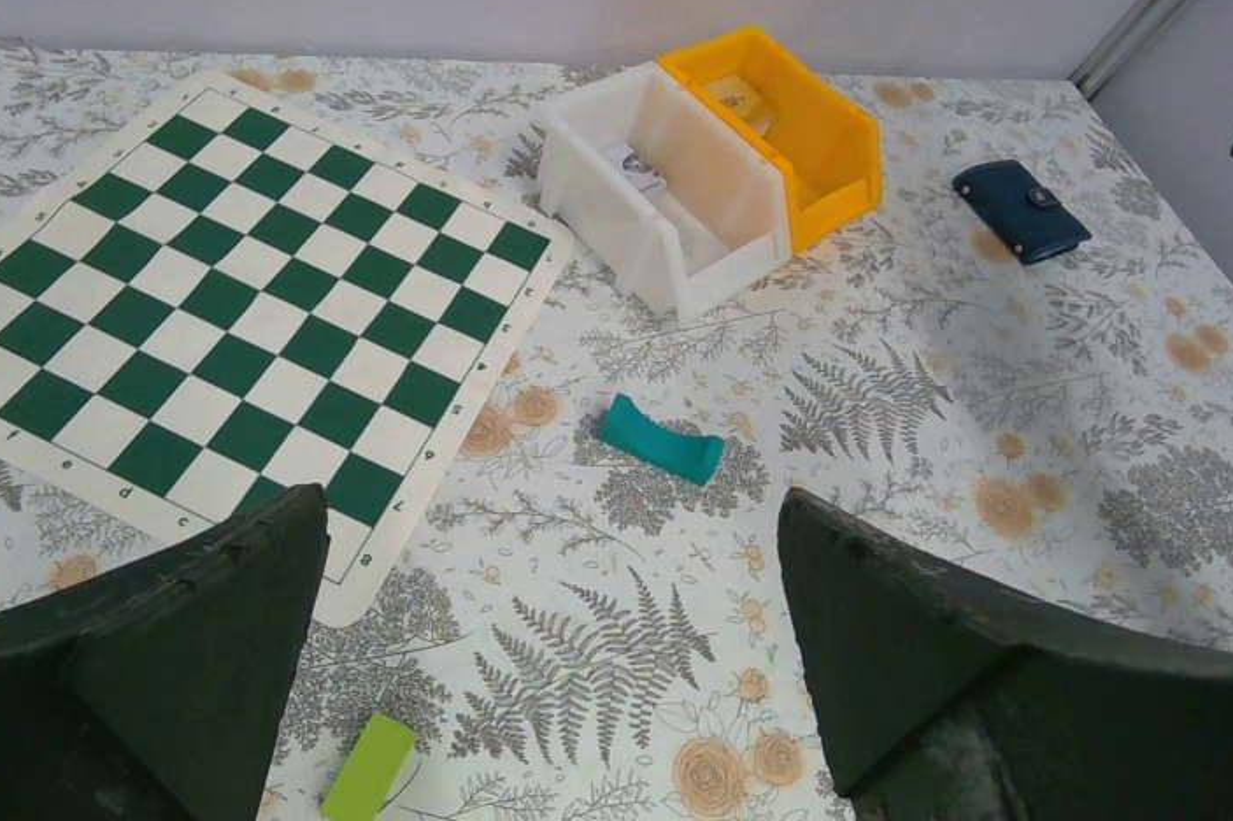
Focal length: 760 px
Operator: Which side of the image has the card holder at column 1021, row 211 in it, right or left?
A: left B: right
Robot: B
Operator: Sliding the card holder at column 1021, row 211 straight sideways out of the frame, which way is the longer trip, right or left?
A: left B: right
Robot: A
